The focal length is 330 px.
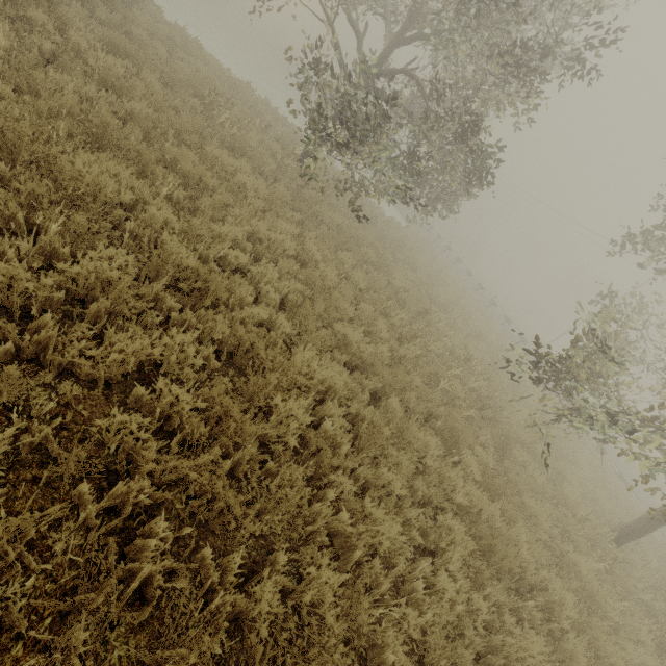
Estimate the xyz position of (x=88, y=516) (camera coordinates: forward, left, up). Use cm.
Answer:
(234, 172, -129)

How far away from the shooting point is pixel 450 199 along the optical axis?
48.7 feet

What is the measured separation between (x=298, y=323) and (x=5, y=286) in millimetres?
3504

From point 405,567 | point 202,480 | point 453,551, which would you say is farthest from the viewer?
point 453,551

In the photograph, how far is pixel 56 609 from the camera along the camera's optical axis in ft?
6.74

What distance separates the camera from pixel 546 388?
8.07 metres

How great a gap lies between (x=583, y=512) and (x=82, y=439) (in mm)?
10846

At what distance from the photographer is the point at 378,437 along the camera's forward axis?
4.66m

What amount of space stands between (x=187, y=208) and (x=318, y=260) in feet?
10.1

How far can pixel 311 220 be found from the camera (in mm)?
9844

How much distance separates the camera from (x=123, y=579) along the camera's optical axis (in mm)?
2332

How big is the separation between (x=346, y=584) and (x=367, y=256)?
29.7ft

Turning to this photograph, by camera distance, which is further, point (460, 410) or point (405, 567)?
point (460, 410)

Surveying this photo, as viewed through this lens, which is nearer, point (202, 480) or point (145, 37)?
point (202, 480)

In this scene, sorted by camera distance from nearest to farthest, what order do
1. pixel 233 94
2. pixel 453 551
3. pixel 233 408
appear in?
pixel 233 408 < pixel 453 551 < pixel 233 94

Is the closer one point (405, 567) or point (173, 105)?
point (405, 567)

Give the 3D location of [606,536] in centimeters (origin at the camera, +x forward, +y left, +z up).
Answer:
(882, -724, -539)

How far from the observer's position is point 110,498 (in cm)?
247

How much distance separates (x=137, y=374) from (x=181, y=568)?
1845 millimetres

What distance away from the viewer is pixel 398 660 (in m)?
2.99

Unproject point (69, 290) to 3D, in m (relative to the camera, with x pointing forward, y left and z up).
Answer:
(3.33, 2.64, 0.42)

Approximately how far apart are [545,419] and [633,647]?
7.99 m

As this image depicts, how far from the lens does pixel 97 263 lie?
3172 mm
